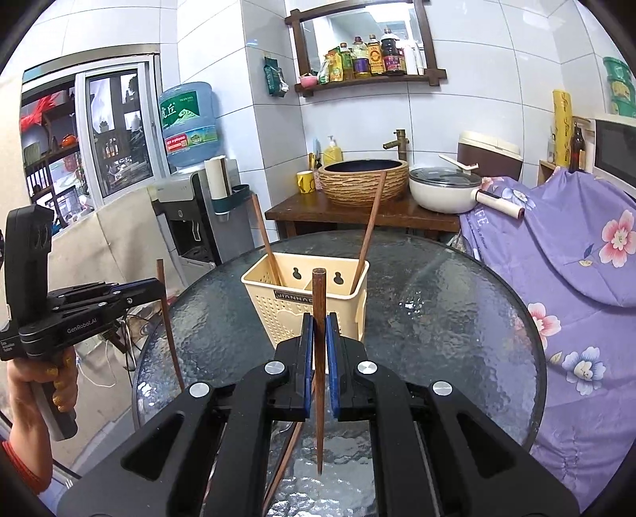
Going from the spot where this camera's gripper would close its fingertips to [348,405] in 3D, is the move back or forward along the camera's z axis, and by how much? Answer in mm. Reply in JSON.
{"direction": "back", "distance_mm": 63}

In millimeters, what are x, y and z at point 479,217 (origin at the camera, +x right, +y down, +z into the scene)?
(546, -131, 686)

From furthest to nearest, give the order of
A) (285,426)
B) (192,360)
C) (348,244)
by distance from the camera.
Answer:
(348,244) > (192,360) > (285,426)

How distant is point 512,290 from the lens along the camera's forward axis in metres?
0.392

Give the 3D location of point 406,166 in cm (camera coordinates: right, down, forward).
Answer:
(35.3, -35.9, 88.0)

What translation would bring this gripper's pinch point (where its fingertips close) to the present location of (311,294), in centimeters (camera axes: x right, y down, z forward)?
(-0.8, 0.3, 12.0)

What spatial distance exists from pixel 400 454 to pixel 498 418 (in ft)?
1.016

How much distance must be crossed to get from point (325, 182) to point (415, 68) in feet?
2.283

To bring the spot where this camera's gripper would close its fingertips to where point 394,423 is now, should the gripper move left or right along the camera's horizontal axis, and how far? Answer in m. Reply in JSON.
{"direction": "right", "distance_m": 0.020}

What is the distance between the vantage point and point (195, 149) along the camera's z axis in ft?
2.928

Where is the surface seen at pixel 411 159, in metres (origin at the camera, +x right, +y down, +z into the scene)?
(0.471, -0.488, 1.097)

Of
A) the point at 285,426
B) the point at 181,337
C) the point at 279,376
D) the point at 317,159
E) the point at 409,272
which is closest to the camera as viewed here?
the point at 279,376

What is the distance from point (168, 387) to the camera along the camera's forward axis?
1.025 feet

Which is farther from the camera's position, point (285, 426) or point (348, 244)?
point (348, 244)

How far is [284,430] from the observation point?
0.248 m

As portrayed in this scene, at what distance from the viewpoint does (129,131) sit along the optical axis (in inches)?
33.67

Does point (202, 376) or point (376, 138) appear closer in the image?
point (202, 376)

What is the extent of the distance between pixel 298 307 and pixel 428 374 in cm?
21.3

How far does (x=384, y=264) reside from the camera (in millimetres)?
565

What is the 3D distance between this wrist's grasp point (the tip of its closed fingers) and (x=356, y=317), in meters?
0.143

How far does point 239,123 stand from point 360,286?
1.023 meters

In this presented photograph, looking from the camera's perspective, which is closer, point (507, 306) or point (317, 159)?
point (507, 306)

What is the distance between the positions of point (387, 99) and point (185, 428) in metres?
1.305

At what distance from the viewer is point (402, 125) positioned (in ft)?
3.373

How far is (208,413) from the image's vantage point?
5.7 cm

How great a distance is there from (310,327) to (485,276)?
51.2cm

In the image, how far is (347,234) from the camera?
0.729m
